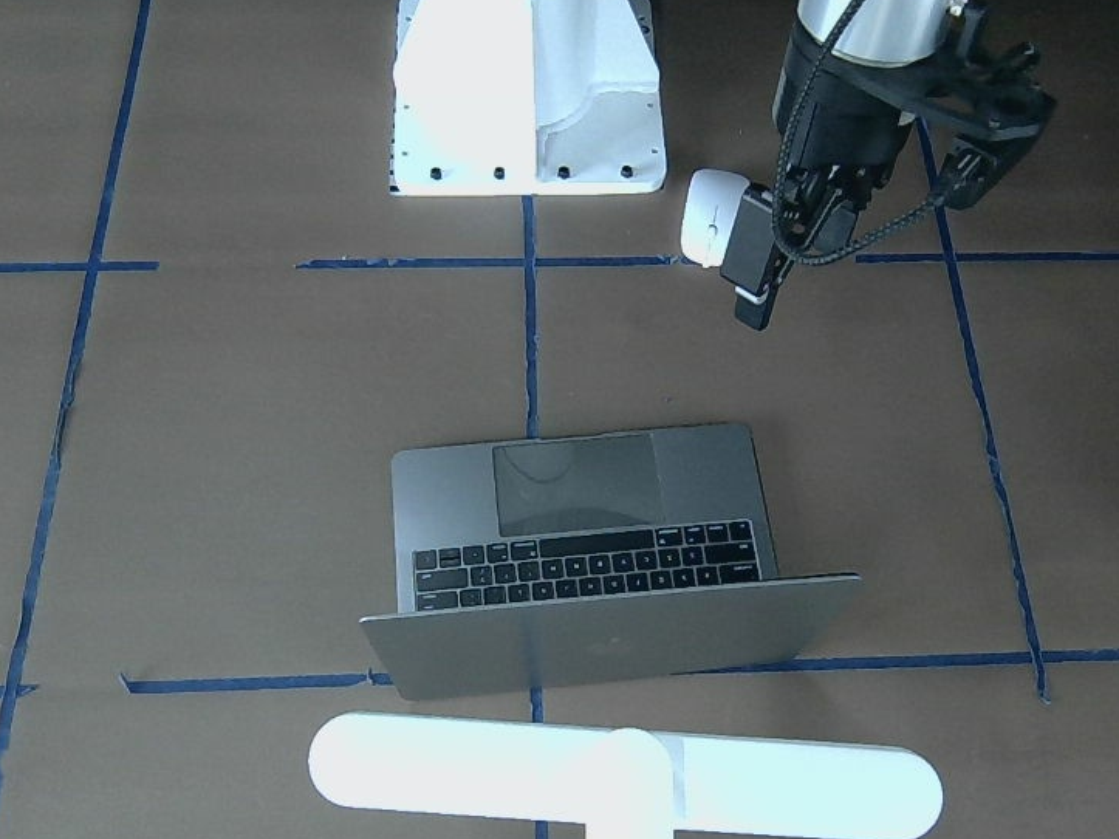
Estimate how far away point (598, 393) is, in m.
0.943
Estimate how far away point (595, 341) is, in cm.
96.5
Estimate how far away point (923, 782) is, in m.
0.464
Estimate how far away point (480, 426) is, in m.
0.923
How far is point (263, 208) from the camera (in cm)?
101.2
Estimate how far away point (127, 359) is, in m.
0.933
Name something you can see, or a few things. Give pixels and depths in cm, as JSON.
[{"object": "grey open laptop", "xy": [482, 584], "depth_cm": 85.2}]
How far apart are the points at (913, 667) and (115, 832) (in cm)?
61.5
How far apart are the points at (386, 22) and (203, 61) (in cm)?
18.9
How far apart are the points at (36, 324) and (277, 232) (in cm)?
22.7
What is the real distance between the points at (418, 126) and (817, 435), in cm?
49.6
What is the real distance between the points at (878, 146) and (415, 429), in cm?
48.8
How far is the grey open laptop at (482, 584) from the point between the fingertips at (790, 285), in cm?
34.0
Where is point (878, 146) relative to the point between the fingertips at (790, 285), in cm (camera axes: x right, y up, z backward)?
2.5, 4.2, 12.3
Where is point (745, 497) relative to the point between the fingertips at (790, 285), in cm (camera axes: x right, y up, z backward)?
0.0, -12.4, -22.1
